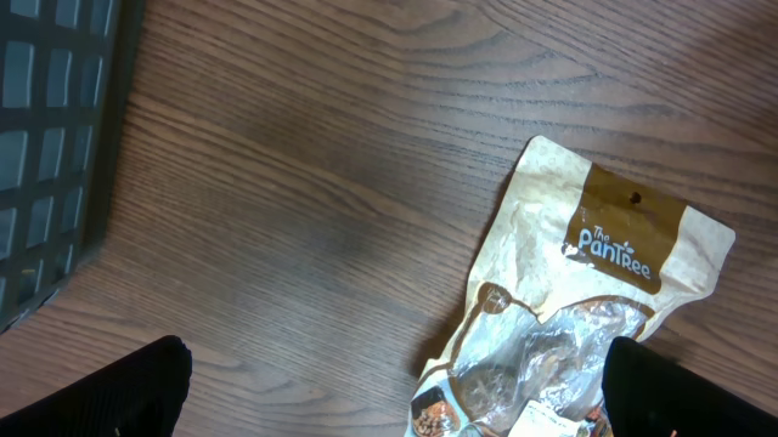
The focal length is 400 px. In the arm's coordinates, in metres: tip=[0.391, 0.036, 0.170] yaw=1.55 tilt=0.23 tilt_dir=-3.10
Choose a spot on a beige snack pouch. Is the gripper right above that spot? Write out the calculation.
Beige snack pouch: at (601, 254)
Spot straight below the gripper: (394, 212)
Gap right in the picture ~ 0.128 m
Gap up in the picture ~ -0.018 m
Picture right, in the arm's axes = (cos(yaw), sin(yaw)) = (cos(1.55), sin(1.55)) = (0.021, 1.000)
Picture up, in the arm's axes = (-sin(yaw), cos(yaw)) = (-1.000, 0.021)
Move = gap right * picture right + gap up * picture up = 0.128 * (0.021, 1.000) + (-0.018) * (-1.000, 0.021) = (0.021, 0.128) m
New position = tip + move = (0.391, 0.036) + (0.021, 0.128) = (0.412, 0.164) m
Distance to move = sqrt(0.021**2 + 0.128**2) = 0.130 m
Lined up (within 0.02 m)? 0.130 >= 0.02, so no
